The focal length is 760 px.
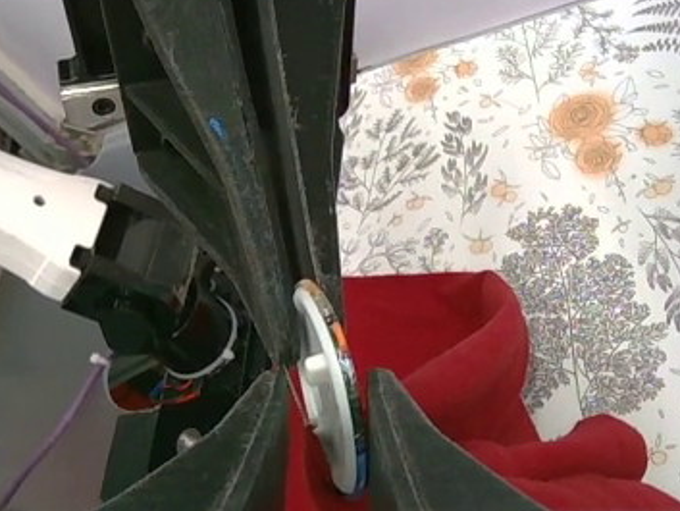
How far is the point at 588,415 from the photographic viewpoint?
41.2cm

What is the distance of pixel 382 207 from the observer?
571mm

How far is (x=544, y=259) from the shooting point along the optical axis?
48.2 cm

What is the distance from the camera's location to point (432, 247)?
1.731 feet

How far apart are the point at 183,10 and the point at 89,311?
34.6 centimetres

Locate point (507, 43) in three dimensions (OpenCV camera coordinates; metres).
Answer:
(0.134, -0.169, 0.614)

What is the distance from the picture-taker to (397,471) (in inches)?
3.61

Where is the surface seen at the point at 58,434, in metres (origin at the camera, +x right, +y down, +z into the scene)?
(-0.221, 0.141, 0.587)

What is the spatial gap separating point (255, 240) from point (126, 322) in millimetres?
336

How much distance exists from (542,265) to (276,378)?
37.2cm

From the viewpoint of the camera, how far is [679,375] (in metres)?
0.403

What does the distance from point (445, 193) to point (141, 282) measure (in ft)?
0.748

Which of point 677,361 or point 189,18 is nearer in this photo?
point 189,18

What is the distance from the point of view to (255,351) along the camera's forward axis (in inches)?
21.45

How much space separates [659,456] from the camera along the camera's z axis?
384mm

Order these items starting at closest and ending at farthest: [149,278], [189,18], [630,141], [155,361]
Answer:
[189,18], [149,278], [630,141], [155,361]

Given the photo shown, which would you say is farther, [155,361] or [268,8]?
[155,361]

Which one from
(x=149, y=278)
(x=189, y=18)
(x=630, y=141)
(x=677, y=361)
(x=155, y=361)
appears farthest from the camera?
(x=155, y=361)

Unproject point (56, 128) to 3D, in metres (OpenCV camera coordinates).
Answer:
(-0.301, -0.135, 0.806)

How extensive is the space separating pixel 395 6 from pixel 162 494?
0.659 meters

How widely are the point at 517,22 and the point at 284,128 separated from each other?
21.51 inches

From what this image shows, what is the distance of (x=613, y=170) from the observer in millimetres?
498

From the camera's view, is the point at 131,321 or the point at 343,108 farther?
the point at 131,321
